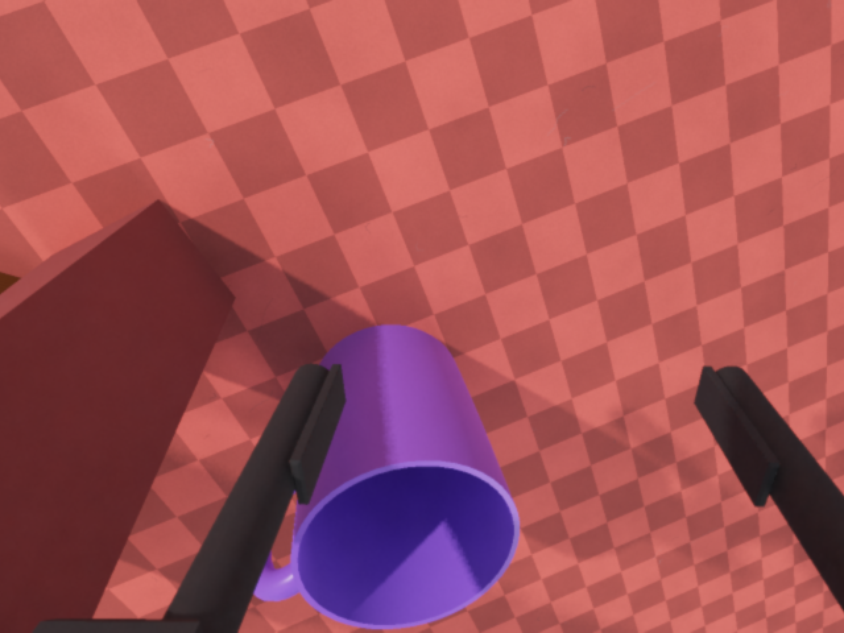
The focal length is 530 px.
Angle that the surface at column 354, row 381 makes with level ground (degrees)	89°
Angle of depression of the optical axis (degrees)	64°
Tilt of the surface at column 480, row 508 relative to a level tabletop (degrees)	89°
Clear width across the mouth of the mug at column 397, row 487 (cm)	7 cm
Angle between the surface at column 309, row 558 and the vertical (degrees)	0°
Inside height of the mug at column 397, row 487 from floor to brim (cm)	9 cm
